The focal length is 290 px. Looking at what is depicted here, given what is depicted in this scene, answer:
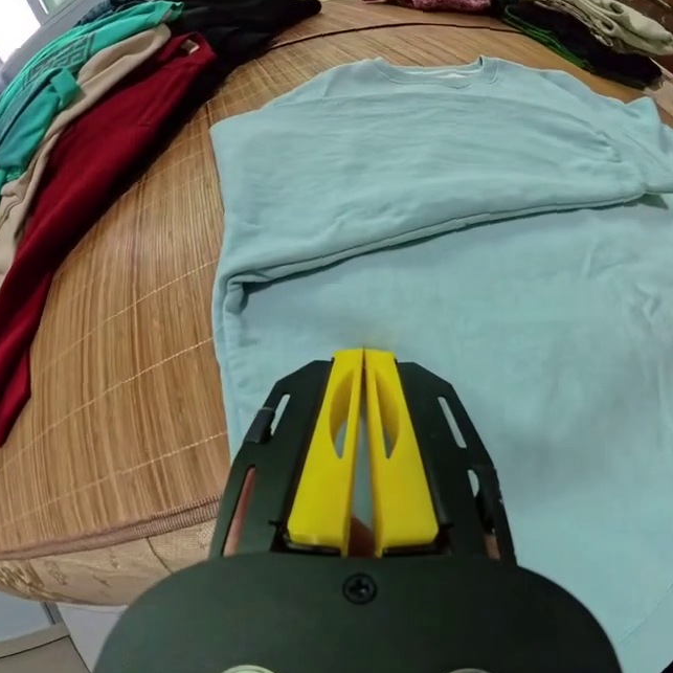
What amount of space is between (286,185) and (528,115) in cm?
37.3

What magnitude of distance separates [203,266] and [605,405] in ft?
1.26

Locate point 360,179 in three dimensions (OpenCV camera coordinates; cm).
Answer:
(2.2, -16.0, 27.9)

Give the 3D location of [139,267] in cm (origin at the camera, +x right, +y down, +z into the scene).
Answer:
(-23.0, -8.3, 30.0)

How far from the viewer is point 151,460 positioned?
213 mm

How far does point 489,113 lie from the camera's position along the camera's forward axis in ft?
1.04

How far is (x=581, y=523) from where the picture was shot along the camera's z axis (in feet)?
0.47

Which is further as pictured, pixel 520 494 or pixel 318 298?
pixel 318 298

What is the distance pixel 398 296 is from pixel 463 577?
0.20 meters

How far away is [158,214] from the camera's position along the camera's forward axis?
1.094ft

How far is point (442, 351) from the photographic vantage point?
0.20 meters

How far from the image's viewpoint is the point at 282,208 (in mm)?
273

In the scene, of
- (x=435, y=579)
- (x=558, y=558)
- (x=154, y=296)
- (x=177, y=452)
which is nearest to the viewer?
(x=435, y=579)

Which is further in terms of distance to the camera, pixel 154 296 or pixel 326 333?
pixel 154 296

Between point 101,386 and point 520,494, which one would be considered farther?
point 101,386

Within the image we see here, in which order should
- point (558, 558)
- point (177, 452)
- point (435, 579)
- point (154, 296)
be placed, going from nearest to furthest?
point (435, 579) → point (558, 558) → point (177, 452) → point (154, 296)

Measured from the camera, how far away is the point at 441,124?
31.1 centimetres

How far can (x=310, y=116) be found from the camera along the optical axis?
343mm

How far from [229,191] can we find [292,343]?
19.6 centimetres

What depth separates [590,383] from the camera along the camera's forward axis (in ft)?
0.58

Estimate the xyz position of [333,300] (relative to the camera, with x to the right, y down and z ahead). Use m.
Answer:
(-0.003, -0.028, 0.230)

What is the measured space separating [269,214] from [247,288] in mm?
82

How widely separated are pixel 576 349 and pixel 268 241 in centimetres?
27.4
